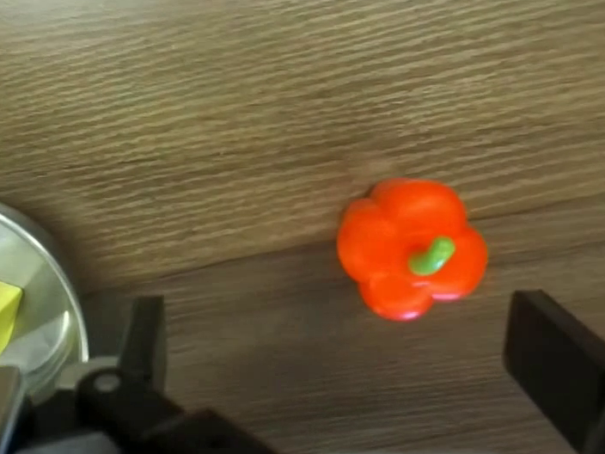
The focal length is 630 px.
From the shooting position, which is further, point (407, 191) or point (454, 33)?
point (454, 33)

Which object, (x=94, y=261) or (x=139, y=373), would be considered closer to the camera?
(x=139, y=373)

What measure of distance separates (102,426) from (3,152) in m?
0.197

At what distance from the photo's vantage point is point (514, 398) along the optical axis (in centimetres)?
31.1

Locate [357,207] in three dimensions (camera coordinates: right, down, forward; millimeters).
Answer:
(22, -8, 263)

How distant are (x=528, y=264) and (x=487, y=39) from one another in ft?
0.327

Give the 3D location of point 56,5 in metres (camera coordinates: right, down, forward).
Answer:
(-0.101, -0.091, 0.251)

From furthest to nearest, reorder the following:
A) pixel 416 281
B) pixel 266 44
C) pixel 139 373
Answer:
pixel 266 44 > pixel 416 281 > pixel 139 373

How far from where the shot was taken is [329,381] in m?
0.301

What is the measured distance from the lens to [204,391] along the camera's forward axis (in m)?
0.296

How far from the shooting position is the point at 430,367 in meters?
0.304

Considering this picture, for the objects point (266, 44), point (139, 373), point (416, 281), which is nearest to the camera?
point (139, 373)

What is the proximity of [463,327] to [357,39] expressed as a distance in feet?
0.452

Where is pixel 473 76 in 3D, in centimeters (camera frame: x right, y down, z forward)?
(6.9, -6.2, 27.4)

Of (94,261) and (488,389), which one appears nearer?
(94,261)

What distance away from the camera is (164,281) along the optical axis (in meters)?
0.282

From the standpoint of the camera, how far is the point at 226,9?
0.848 ft

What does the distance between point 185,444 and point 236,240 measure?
0.642 ft

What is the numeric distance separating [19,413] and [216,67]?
0.191 metres

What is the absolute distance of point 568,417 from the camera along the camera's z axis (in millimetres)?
139

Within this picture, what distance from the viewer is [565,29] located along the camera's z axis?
0.273 metres

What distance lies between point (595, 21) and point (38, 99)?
0.231 meters

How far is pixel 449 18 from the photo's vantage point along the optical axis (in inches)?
10.53
